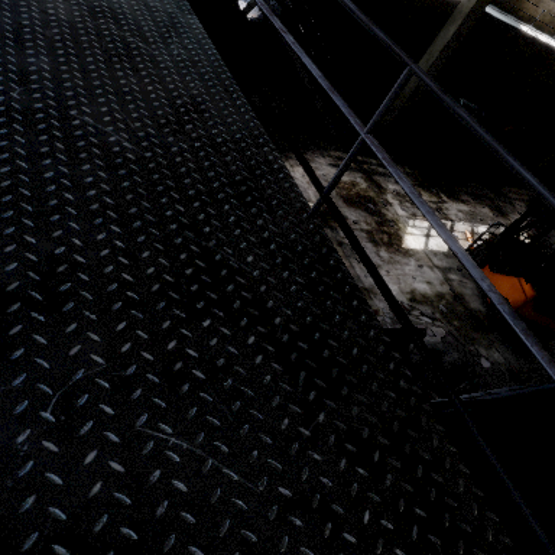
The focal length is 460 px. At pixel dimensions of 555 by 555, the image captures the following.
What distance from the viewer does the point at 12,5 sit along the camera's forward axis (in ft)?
6.59

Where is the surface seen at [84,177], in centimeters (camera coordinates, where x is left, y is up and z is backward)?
(64, 33, -147)

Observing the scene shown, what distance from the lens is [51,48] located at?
1914 mm

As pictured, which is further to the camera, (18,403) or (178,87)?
(178,87)

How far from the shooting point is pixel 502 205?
16.3 metres

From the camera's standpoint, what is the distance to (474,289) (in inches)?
447

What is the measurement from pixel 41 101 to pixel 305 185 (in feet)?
31.5

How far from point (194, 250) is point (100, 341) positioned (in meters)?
0.49

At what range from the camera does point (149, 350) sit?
115 centimetres

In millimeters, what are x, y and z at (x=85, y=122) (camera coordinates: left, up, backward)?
(722, 580, -1680)

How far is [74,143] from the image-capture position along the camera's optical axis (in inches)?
61.6

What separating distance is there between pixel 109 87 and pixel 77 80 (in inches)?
5.1

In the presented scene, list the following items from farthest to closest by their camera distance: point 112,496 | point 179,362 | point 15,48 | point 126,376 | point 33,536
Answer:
point 15,48 → point 179,362 → point 126,376 → point 112,496 → point 33,536

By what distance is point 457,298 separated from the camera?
10.7 metres

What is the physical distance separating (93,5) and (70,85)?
923mm

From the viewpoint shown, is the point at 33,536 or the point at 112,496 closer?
the point at 33,536

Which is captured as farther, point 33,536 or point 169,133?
point 169,133

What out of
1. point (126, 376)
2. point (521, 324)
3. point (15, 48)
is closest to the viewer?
point (126, 376)

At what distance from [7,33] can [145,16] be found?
0.98 metres

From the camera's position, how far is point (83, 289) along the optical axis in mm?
1180

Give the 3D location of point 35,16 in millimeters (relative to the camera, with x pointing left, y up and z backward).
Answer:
(1109, 1188, -2033)

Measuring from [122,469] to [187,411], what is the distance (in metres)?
0.21

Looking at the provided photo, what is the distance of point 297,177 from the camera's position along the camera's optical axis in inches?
436
